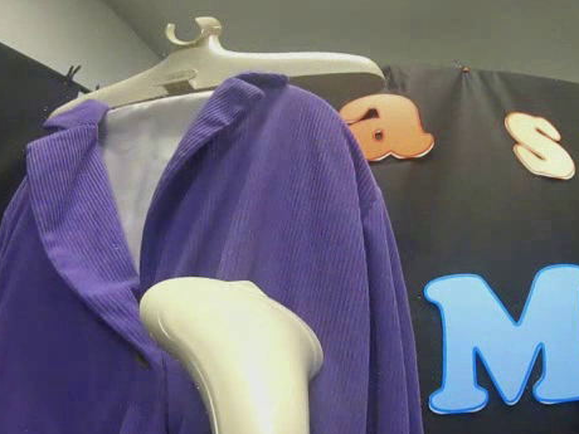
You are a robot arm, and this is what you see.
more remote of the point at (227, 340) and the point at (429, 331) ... the point at (429, 331)
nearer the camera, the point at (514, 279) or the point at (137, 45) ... the point at (514, 279)
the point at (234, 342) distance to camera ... 14.1 centimetres
